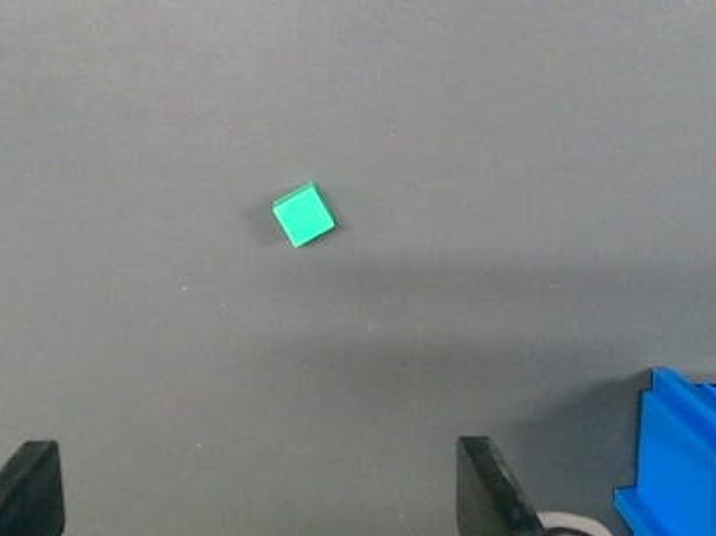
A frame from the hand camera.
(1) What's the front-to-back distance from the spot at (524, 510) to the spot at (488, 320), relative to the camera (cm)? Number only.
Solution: 46.0
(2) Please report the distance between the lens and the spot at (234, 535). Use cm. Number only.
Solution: 61.5
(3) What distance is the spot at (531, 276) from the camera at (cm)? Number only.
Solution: 57.6
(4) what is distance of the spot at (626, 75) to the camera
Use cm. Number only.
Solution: 54.0
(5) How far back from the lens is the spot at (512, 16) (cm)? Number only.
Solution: 52.0
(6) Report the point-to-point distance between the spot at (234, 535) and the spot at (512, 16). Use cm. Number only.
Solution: 50.0
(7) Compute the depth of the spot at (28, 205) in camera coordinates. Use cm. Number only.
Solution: 52.4
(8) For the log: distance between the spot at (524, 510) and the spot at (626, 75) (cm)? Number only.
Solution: 49.4
